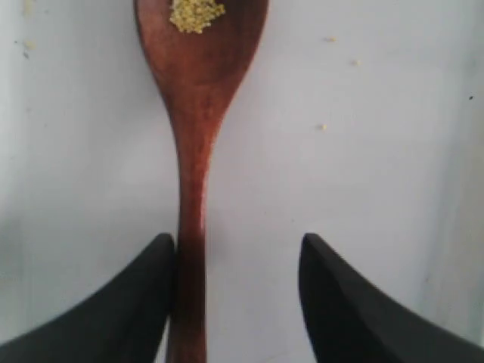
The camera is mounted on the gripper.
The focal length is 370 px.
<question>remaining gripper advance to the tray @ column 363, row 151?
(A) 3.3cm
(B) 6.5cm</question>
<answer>(A) 3.3cm</answer>
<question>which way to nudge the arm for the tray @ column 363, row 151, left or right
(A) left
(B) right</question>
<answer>(B) right</answer>
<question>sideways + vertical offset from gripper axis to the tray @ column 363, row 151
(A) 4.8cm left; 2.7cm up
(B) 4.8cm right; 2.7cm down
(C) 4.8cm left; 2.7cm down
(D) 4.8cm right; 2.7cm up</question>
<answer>(D) 4.8cm right; 2.7cm up</answer>
